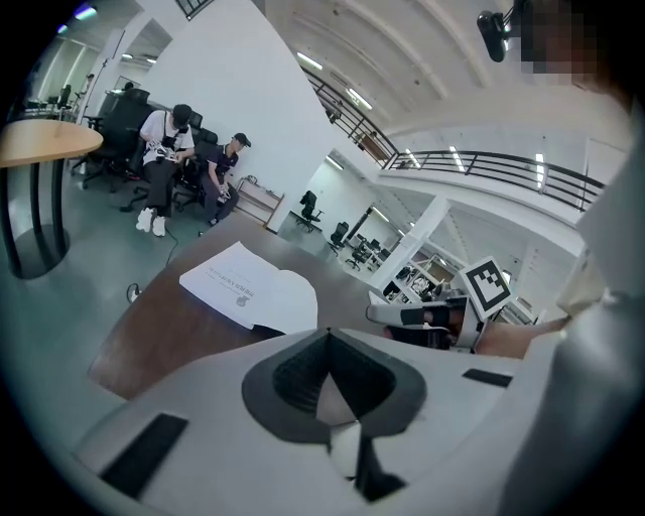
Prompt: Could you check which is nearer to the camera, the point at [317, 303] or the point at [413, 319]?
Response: The point at [413, 319].

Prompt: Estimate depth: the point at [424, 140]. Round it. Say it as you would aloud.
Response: Three hundred fifty-nine centimetres.

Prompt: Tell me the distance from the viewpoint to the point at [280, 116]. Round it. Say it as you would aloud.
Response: One hundred eighty-one centimetres.

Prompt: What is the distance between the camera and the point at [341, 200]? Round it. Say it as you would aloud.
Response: Five hundred fifty centimetres.

